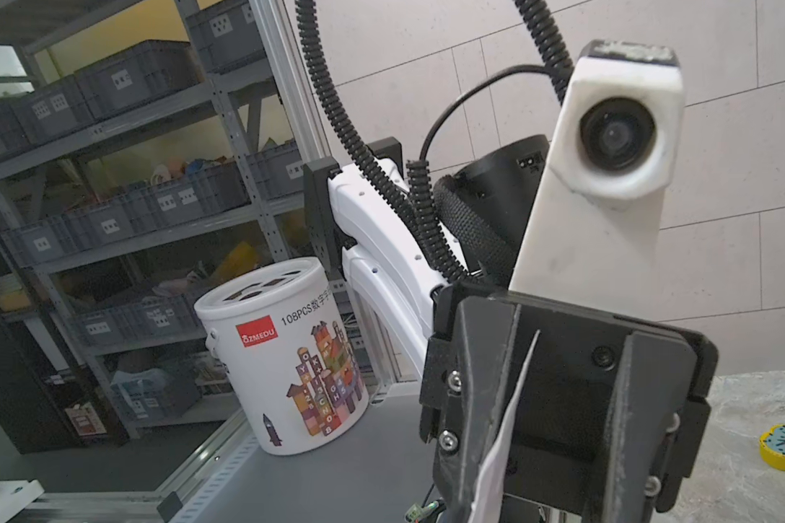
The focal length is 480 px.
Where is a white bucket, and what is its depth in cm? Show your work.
Pixel: (270, 317)
Edges: (252, 272), (315, 447)
Size in the image = sqrt((315 - 252)^2 + (447 - 272)^2) = 186 px
True size: about 26.6 cm
Depth = focal length * true size / size in the image = 480 * 26.6 / 186 = 68.6 cm
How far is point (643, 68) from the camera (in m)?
0.145
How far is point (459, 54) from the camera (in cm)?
61.4
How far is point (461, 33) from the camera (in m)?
0.604
